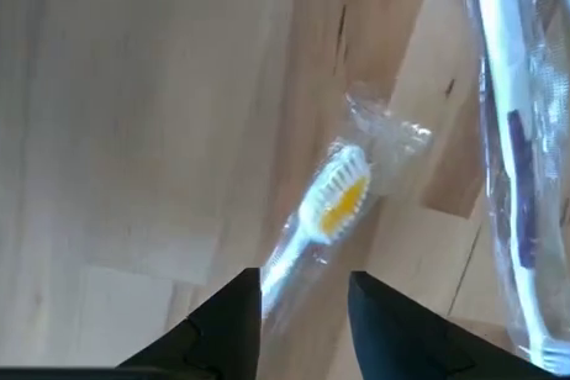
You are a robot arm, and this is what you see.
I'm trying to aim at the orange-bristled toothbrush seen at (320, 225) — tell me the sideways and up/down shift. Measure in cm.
right: 0.6 centimetres and up: 1.1 centimetres
